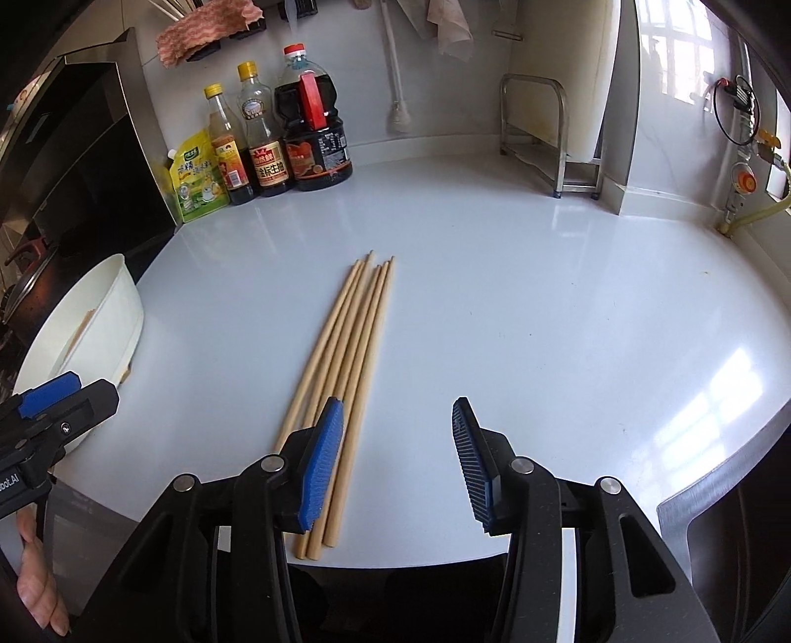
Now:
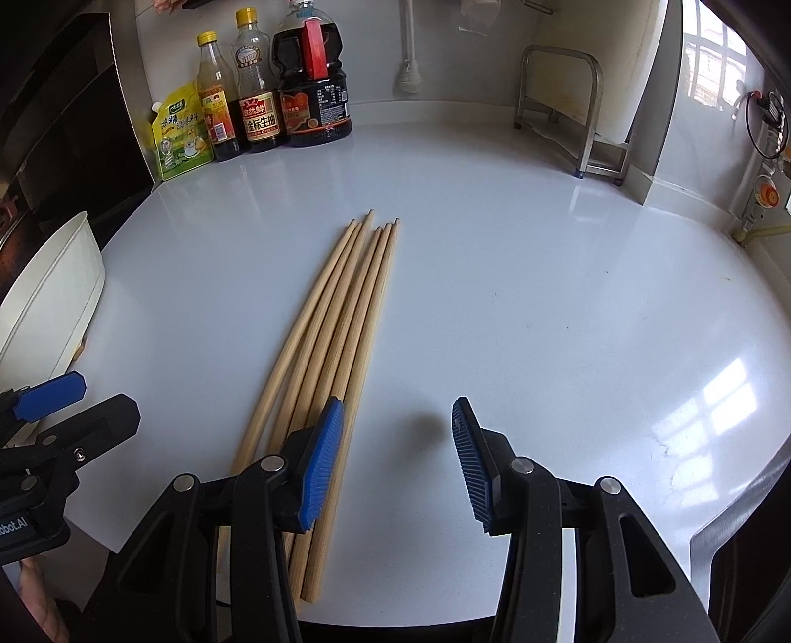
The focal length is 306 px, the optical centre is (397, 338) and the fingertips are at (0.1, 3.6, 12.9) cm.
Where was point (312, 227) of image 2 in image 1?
[324, 263]
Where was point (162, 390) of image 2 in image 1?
[203, 407]
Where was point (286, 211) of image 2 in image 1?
[300, 250]
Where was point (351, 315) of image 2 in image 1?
[357, 339]
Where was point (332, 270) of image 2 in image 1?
[342, 303]
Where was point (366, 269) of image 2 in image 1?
[369, 300]
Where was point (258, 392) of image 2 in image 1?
[285, 411]
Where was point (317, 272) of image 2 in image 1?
[330, 306]
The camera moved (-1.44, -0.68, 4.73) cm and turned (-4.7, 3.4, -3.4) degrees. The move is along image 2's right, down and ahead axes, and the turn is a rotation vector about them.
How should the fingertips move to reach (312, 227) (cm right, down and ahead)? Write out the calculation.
Same point in image 1: (324, 263)
Lens distortion: small
Corrected for the turn = (324, 263) rotated by (4.7, -3.4, 3.4) degrees = (308, 229)
Disparity in x = 308 - 312 = -4 px, too small to triangulate
Estimated depth ≈ 22.6 cm
Right of the camera ≈ -6.7 cm
Down from the camera ≈ -8.8 cm
Offset = (right, down, depth) - fingertips = (-6.7, -8.8, 22.6) - (0.1, 3.6, 12.9) = (-6.8, -12.4, 9.7) cm
Between the fingers? no
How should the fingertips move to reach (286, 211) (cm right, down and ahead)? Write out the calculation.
Same point in image 1: (300, 250)
Lens distortion: too large to triangulate
Estimated depth ≈ 24.8 cm
Right of the camera ≈ -10.0 cm
Down from the camera ≈ -11.5 cm
Offset = (right, down, depth) - fingertips = (-10.0, -11.5, 24.8) - (0.1, 3.6, 12.9) = (-10.1, -15.1, 11.9) cm
Between the fingers? no
